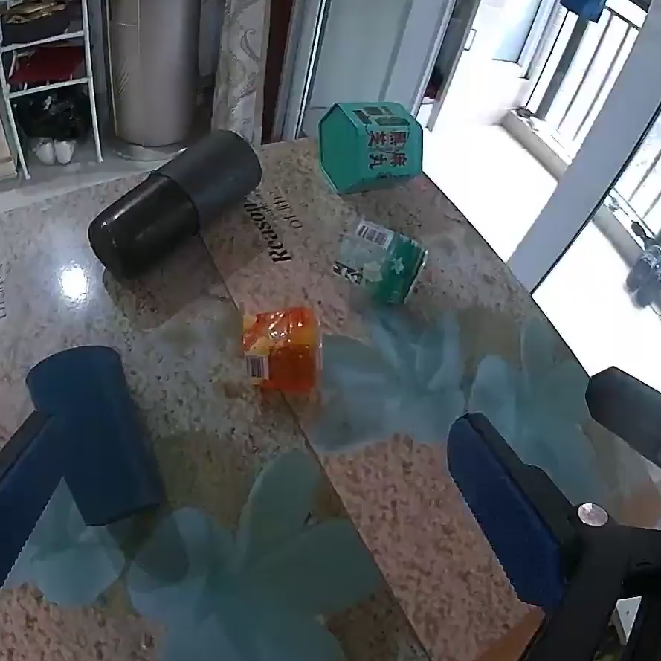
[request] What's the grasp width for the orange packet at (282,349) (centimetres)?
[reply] About 5.7 centimetres.
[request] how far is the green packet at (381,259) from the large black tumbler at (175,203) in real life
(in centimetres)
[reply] About 19.4 centimetres.
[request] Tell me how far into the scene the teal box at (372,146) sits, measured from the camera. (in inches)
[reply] About 18.4 inches.
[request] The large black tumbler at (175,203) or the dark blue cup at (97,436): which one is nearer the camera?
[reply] The dark blue cup.
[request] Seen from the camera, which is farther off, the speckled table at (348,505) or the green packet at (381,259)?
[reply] The green packet.
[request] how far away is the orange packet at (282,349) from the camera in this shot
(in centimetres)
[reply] About 33.1 centimetres.
